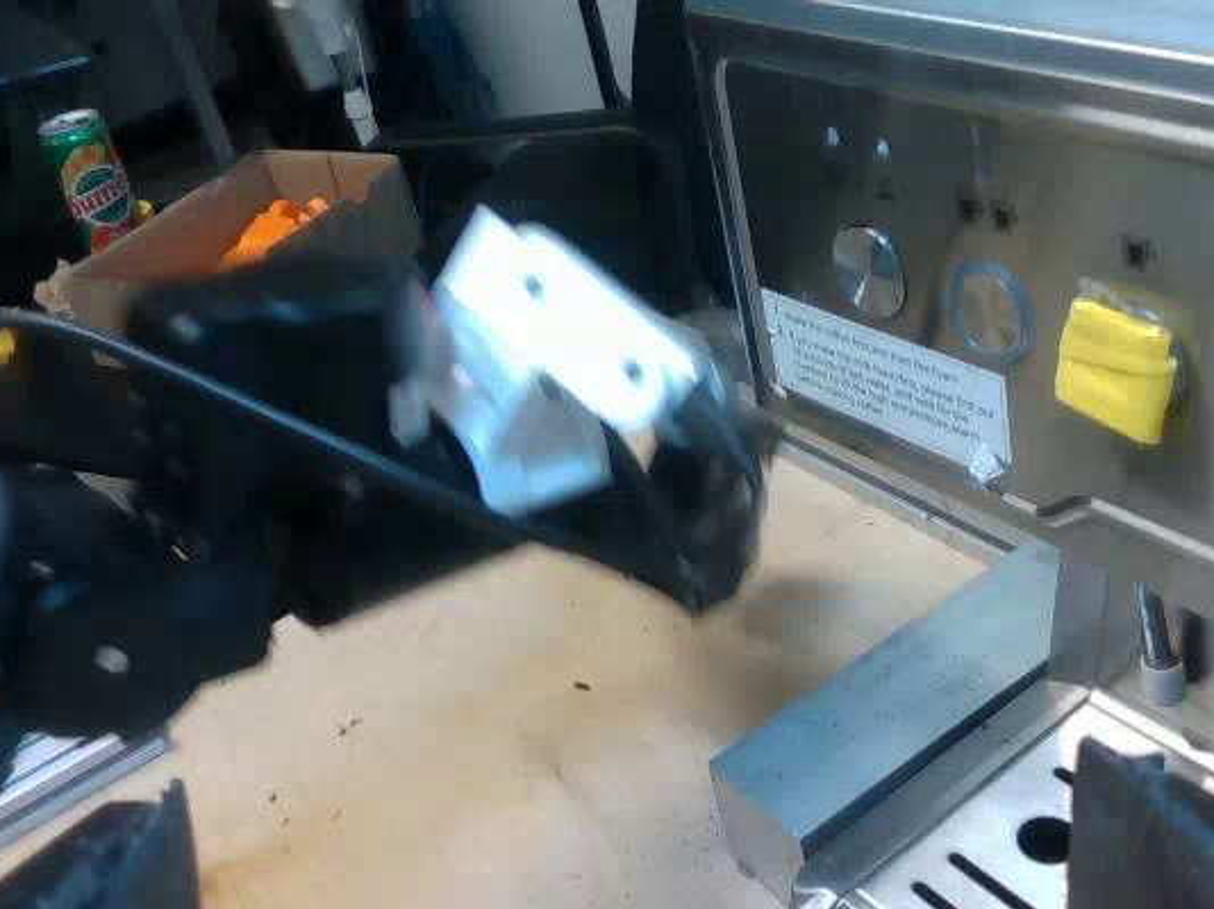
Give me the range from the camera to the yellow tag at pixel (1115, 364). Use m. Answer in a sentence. From where the picture was taken, the yellow tag at pixel (1115, 364) is about 0.226 m away.
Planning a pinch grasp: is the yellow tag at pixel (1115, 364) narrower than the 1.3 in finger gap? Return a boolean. True
